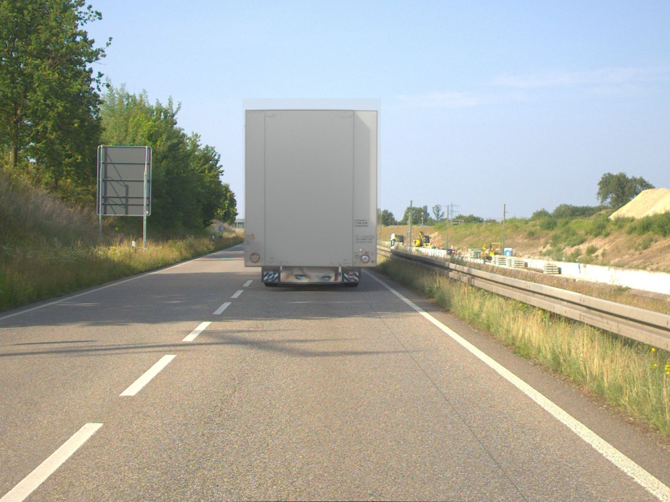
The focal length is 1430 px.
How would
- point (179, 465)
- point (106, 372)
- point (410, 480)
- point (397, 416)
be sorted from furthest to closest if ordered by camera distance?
point (106, 372), point (397, 416), point (179, 465), point (410, 480)

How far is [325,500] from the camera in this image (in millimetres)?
8059

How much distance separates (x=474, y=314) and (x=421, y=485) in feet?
50.3

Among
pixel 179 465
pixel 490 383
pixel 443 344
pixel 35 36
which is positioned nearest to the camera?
pixel 179 465

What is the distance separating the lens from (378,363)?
52.7 feet

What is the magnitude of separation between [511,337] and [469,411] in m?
7.31

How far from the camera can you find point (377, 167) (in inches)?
1283

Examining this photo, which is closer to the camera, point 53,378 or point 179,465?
point 179,465

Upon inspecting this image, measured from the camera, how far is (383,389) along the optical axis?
1348 cm

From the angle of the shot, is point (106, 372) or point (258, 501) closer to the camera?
point (258, 501)

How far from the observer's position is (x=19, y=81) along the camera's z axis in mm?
66343

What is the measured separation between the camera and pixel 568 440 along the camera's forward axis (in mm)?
10370

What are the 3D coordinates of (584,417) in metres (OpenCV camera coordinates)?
(2.02, 1.34, 11.62)

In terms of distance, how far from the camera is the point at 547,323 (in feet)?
57.3

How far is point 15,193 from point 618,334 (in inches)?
1632

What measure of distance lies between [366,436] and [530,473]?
1840 mm

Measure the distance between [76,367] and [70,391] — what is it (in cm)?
246

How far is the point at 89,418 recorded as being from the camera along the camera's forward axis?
1141 cm

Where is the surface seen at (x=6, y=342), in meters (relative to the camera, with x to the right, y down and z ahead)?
(-4.40, 1.22, 19.19)

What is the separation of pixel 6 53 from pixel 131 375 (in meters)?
54.0

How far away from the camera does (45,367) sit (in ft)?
51.6

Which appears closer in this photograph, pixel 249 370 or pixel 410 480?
pixel 410 480

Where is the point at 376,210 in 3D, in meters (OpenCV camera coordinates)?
(0.96, -0.93, 32.98)
